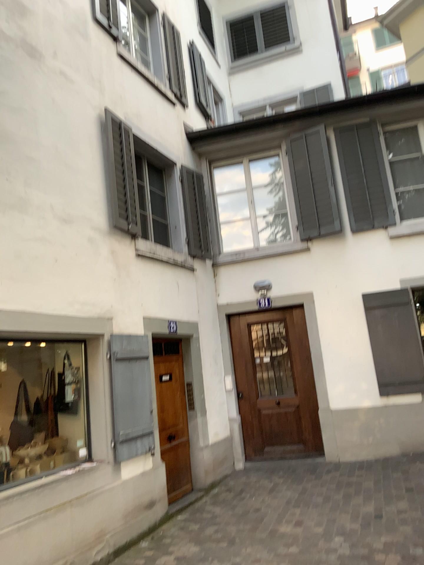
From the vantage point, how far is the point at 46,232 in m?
4.16

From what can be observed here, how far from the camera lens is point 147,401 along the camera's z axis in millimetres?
4930

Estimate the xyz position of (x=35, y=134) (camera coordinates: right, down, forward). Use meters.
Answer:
(-1.60, -1.32, 4.25)

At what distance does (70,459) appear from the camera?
4293 mm

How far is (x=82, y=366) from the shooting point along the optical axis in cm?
464

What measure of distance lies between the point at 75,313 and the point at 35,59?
7.82ft

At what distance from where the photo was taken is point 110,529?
4246mm

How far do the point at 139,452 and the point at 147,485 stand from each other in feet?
1.27

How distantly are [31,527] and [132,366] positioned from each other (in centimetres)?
172

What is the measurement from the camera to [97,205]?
194 inches

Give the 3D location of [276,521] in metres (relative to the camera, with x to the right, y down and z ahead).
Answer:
(0.60, 2.27, 4.45)

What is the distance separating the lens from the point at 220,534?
4.31 m

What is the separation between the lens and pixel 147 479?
4.86 meters

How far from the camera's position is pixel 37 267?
3982 mm

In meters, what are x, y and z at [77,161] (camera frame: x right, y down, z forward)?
(-1.37, -1.21, 4.75)
